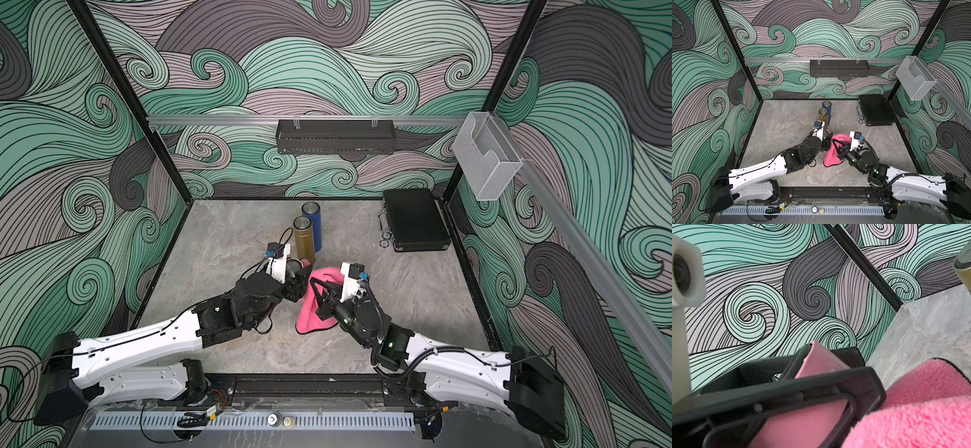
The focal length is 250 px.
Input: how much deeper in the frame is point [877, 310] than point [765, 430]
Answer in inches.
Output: 32.0
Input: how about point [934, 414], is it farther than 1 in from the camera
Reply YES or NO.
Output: YES
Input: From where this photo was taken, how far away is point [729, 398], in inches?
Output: 3.6
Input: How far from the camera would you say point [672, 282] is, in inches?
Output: 4.9
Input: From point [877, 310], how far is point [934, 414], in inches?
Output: 34.5
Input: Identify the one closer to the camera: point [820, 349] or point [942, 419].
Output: point [942, 419]
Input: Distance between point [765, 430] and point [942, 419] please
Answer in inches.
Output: 2.6
